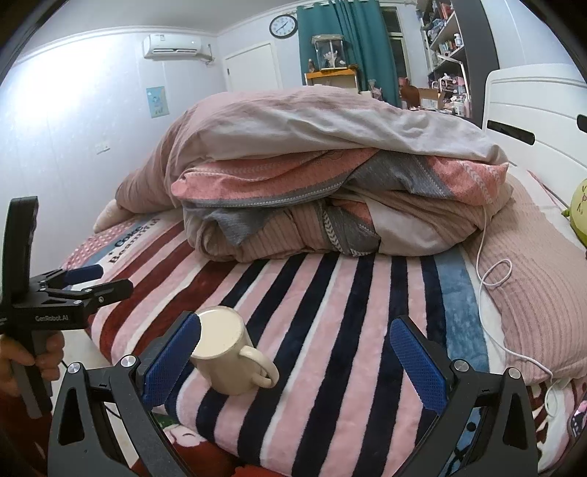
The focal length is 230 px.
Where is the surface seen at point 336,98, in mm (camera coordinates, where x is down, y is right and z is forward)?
(-271, 79, 336)

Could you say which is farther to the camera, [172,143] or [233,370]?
[172,143]

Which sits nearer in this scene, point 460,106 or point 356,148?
point 356,148

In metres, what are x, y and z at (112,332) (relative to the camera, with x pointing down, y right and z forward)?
(0.151, -0.325, 0.290)

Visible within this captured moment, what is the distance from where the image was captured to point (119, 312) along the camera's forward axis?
338 millimetres

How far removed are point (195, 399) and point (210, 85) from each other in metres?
3.25

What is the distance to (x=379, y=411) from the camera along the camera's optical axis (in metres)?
0.19

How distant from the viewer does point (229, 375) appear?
20.9cm

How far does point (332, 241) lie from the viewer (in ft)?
1.44

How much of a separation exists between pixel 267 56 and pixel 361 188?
2.81 meters

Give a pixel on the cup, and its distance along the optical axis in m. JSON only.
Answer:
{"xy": [229, 354], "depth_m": 0.200}

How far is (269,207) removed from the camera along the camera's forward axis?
0.42 m

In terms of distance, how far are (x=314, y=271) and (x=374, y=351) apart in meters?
0.20

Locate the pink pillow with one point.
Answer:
(532,286)

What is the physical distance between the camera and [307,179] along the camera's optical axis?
39.2cm

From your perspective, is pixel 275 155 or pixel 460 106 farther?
pixel 460 106

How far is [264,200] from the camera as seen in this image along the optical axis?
1.306 feet

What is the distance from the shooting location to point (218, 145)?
0.38m

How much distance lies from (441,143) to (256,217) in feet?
1.21
